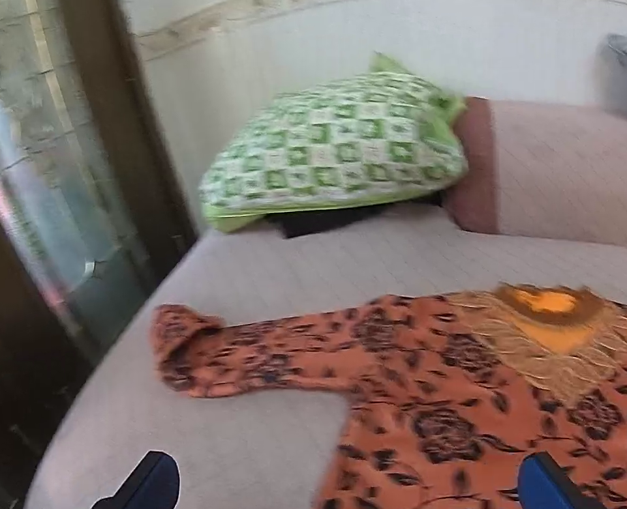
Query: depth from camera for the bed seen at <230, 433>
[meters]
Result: 0.415 m.
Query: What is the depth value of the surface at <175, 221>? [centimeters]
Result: 121.8 cm.
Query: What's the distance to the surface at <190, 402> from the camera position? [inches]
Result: 18.4 in.
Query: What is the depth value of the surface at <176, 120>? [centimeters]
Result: 120.1 cm.
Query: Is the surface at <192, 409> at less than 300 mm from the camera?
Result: No.
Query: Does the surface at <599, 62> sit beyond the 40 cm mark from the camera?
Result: Yes.
